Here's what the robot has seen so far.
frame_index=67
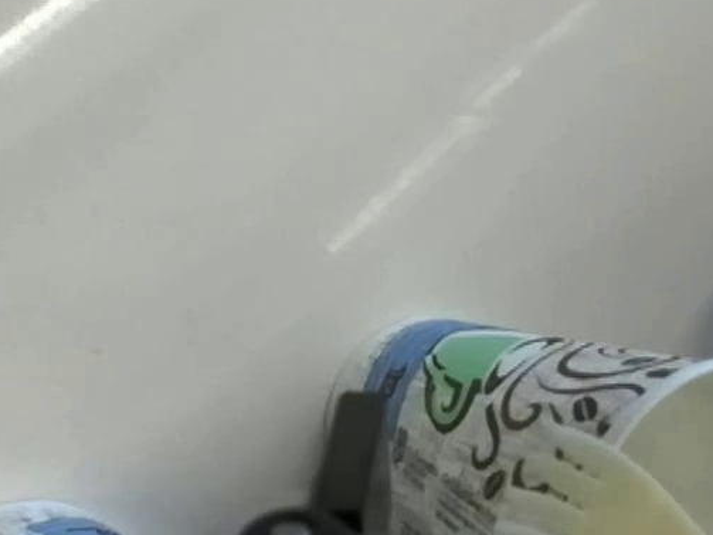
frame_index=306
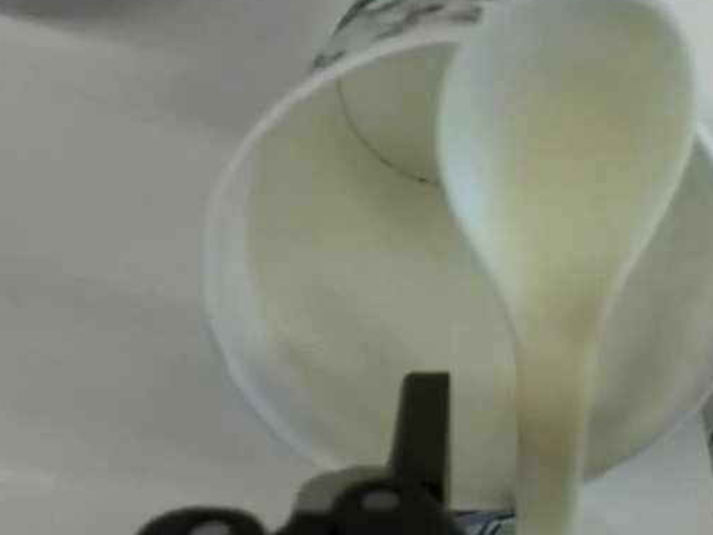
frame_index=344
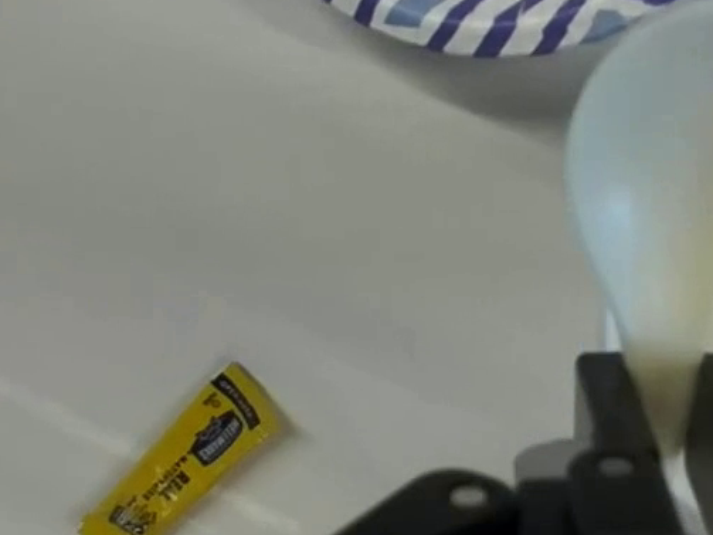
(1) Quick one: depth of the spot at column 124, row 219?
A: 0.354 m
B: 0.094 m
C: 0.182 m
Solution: A: 0.354 m
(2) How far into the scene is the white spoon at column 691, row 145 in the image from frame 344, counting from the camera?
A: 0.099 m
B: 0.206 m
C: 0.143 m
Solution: C: 0.143 m
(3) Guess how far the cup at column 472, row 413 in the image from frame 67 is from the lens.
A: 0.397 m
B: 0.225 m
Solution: B: 0.225 m
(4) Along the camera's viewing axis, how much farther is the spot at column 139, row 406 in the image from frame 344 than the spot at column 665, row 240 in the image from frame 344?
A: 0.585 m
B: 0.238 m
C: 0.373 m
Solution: B: 0.238 m
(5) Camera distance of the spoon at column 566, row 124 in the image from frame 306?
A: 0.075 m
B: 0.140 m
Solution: B: 0.140 m
